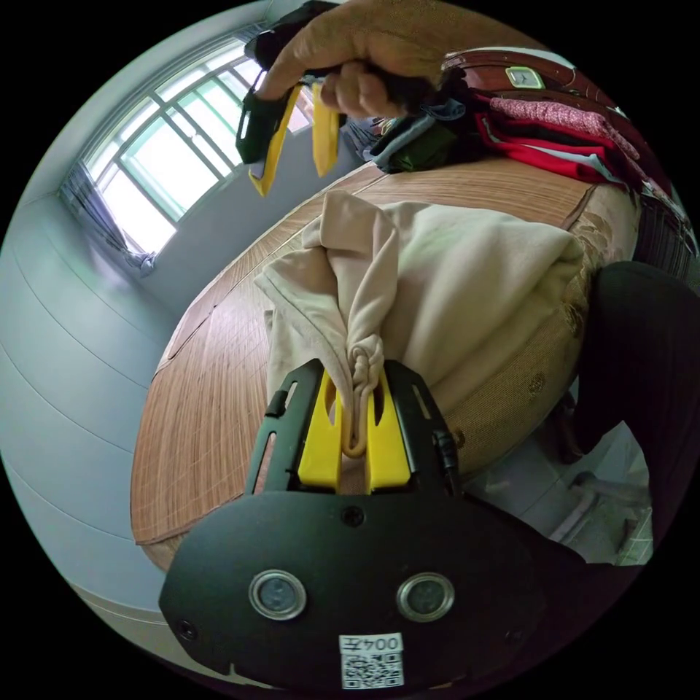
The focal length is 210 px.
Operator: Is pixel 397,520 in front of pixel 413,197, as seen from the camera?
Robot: yep
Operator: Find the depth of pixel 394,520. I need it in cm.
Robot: 4.5 cm
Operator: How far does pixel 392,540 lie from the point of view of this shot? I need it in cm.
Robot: 4.1 cm
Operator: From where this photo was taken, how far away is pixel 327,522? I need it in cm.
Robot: 4.5 cm
